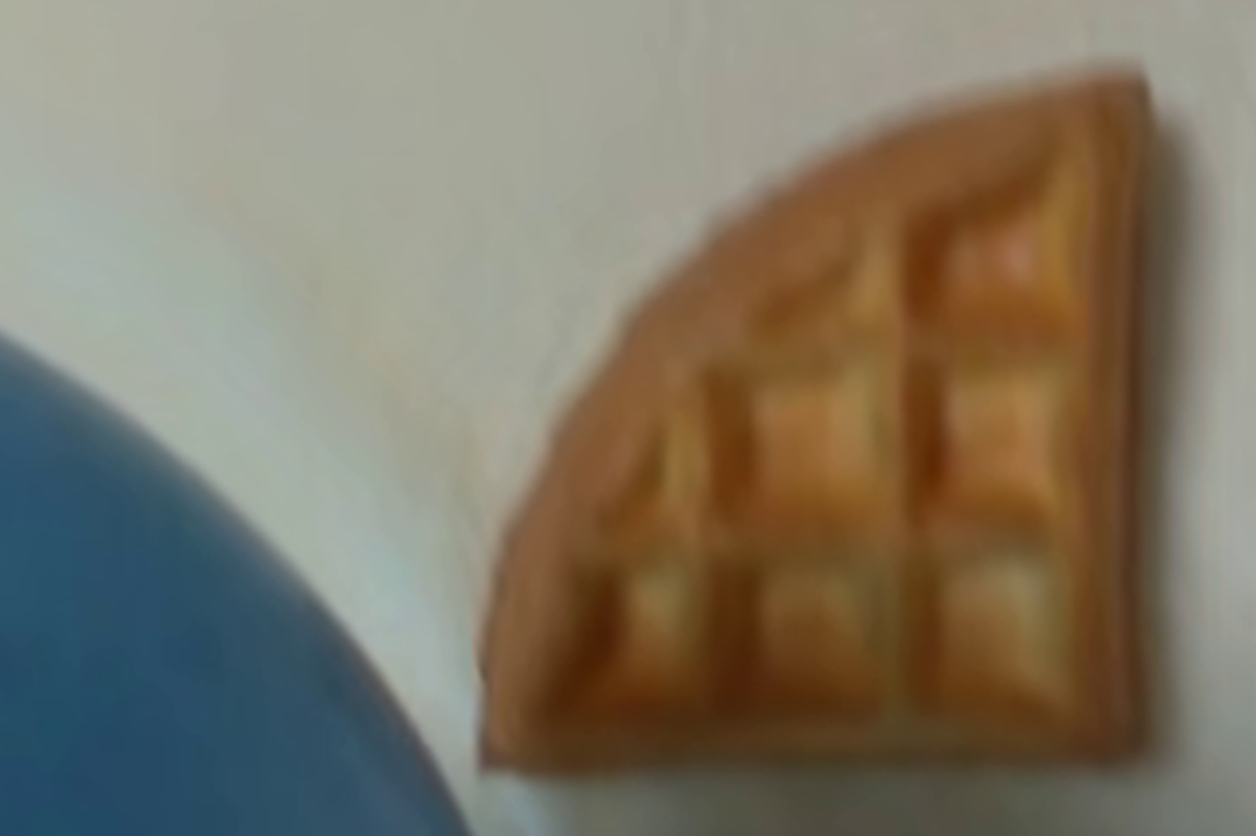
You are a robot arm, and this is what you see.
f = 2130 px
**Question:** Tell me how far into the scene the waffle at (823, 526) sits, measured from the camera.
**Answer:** About 10.1 in.

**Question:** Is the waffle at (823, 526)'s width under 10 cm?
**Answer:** Yep

